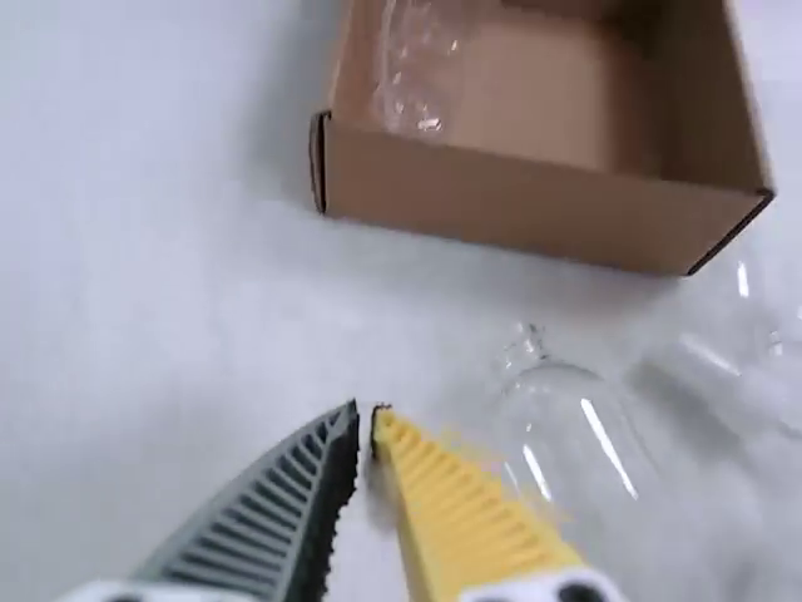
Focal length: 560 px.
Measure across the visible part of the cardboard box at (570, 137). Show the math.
Actual span ≈ 15.7 cm
Endpoints: (310, 137), (760, 137)
Span in pixels = 760 − 310 = 450 px
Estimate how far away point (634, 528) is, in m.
0.18
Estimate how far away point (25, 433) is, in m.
0.18
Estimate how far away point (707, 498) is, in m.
0.19
